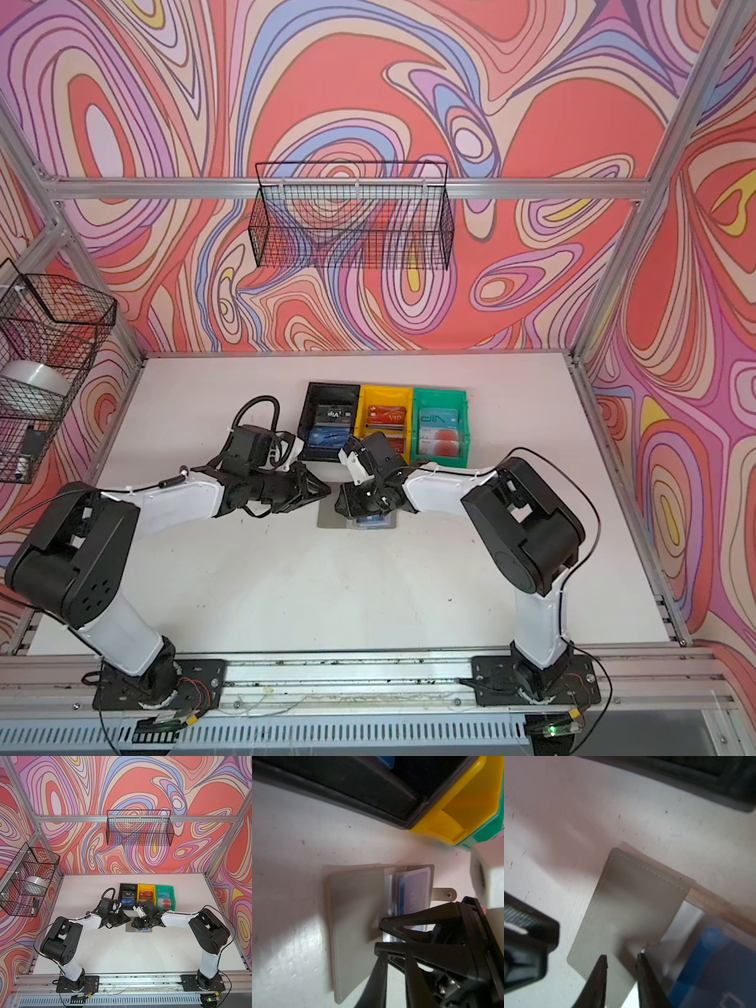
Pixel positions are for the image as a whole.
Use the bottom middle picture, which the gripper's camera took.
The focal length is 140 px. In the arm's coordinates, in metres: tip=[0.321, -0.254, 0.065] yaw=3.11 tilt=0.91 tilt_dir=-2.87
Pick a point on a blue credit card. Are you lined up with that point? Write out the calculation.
Blue credit card: pixel (413, 895)
Spot straight below the gripper: (349, 932)
Gap right in the picture: about 0.085 m
Gap up in the picture: about 0.013 m
Picture right, in the arm's axes = (cos(yaw), sin(yaw)) = (cos(3.11), sin(3.11)) = (-1.000, 0.032)
Picture up, in the arm's axes = (-sin(yaw), cos(yaw)) = (-0.032, -1.000)
Move = gap right * picture right + gap up * picture up = 0.085 * (-1.000, 0.032) + 0.013 * (-0.032, -1.000) = (-0.085, -0.010) m
New position = tip + move = (0.321, -0.254) + (-0.085, -0.010) = (0.236, -0.264) m
Length of the move = sqrt((-0.085)^2 + (-0.010)^2) = 0.086 m
Lined up (within 0.02 m)? 0.086 >= 0.02, so no
